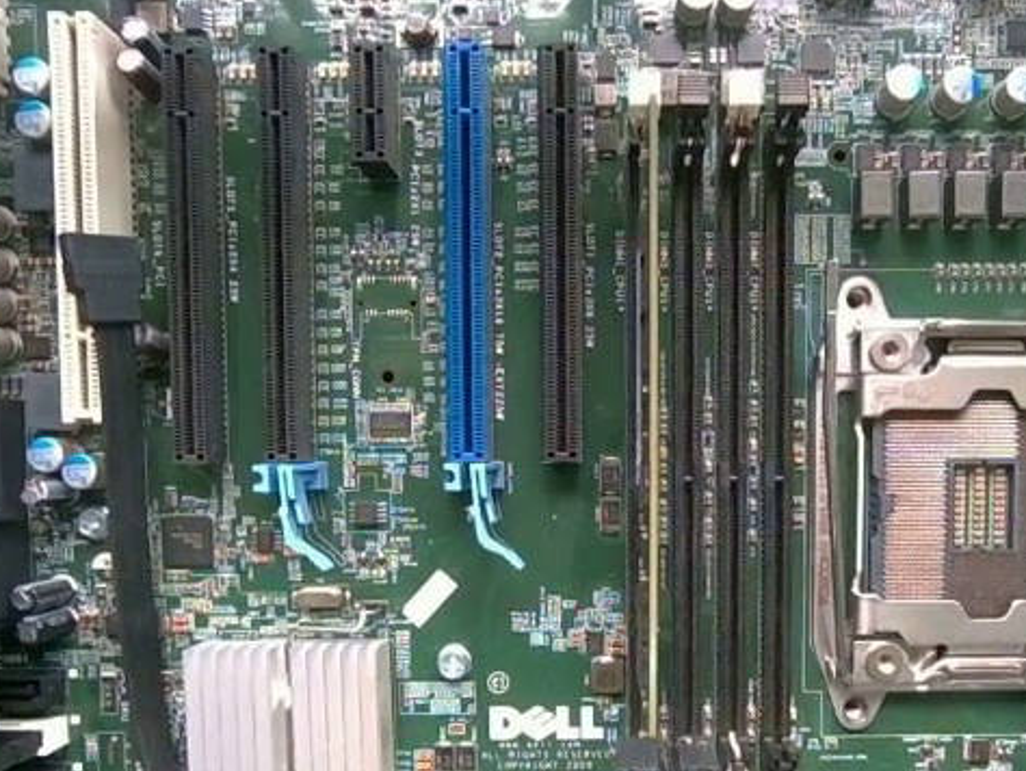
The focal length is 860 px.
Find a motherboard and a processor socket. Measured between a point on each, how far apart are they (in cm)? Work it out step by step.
Motherboard: at (687, 490), depth ≈ 19.3 cm
Processor socket: at (990, 572), depth ≈ 19.3 cm
Gap in the image plane ≈ 7.1 cm
Depth gap = 19.3 − 19.3 = 0.0 cm
Distance = √(gap in the image plane² + depth gap²) = √(7.1² + 0.0²) = 7.1 cm
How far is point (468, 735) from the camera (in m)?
0.198
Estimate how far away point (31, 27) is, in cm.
18.9
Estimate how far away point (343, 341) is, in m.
0.193
